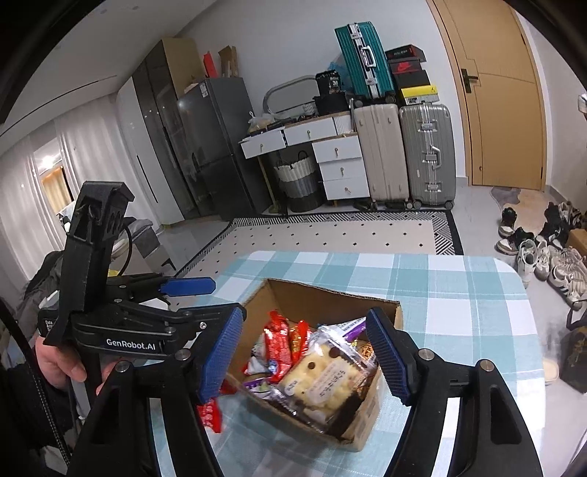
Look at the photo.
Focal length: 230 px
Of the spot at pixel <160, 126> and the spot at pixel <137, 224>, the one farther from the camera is the spot at pixel <160, 126>.
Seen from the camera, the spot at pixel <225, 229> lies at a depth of 2.33 meters.
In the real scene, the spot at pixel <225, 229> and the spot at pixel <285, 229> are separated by 0.80 meters, point to point.
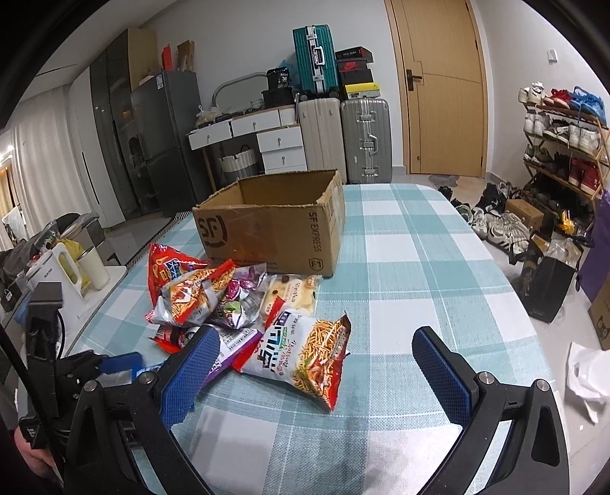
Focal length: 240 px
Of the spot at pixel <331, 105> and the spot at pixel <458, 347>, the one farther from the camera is the spot at pixel <331, 105>.
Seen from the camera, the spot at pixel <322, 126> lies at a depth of 1.66 meters.
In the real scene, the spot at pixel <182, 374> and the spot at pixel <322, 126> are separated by 1.96 meters, point to point.
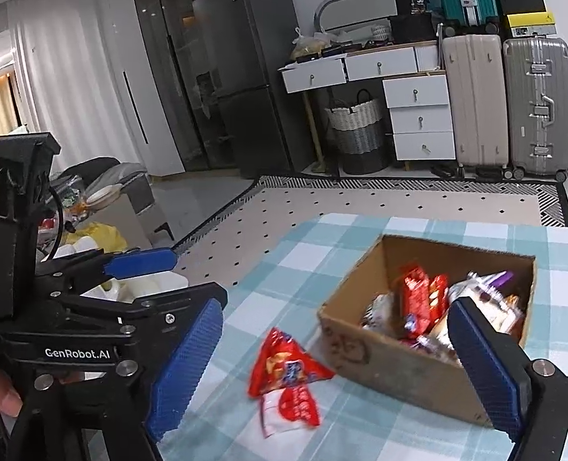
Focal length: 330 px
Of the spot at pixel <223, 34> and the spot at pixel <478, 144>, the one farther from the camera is the spot at pixel <223, 34>.
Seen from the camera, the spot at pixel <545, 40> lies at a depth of 1.04 meters.
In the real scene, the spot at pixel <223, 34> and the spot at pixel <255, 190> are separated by 1.24 meters, point to point.
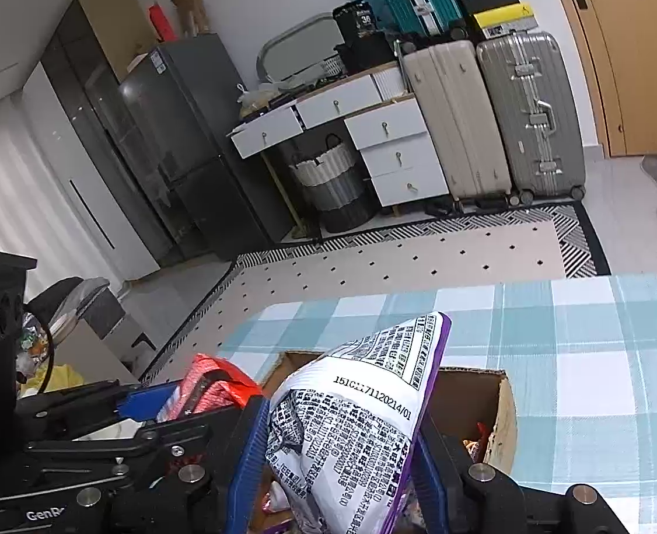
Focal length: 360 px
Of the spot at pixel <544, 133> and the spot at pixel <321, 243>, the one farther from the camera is the spot at pixel <321, 243>.
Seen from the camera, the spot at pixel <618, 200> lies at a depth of 1.30 meters.
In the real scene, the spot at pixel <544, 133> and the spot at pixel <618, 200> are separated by 0.51 meters, point to point.
